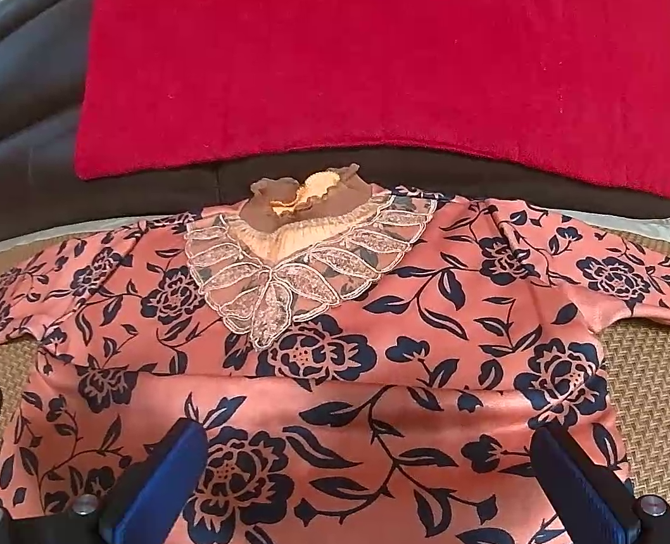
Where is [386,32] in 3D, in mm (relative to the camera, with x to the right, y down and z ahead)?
(55, -277, 384)

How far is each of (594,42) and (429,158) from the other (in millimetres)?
280

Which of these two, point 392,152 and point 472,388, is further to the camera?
point 392,152

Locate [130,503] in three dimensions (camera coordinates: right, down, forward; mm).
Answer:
(-46, 49, 65)

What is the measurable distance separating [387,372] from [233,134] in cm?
33.7

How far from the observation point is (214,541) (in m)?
0.16

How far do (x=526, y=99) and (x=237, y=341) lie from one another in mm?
388

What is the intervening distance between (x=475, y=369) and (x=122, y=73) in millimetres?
550

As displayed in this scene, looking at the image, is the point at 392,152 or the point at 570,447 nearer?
the point at 570,447

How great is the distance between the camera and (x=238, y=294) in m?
0.31

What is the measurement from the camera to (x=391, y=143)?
0.40 meters

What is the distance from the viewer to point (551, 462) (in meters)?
0.09

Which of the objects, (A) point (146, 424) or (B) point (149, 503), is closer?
(B) point (149, 503)

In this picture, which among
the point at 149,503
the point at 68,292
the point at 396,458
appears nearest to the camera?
the point at 149,503

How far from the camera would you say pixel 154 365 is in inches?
10.69

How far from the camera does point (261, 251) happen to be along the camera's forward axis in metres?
0.35

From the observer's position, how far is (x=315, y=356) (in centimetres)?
23.6

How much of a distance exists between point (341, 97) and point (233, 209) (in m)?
0.17

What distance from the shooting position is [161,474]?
80 millimetres

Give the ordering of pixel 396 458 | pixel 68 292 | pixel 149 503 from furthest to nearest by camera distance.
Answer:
1. pixel 68 292
2. pixel 396 458
3. pixel 149 503

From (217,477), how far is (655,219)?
1.787 ft

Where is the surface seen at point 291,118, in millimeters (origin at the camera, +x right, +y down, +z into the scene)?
(-51, -174, 417)

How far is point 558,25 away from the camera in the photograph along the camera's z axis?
0.34m
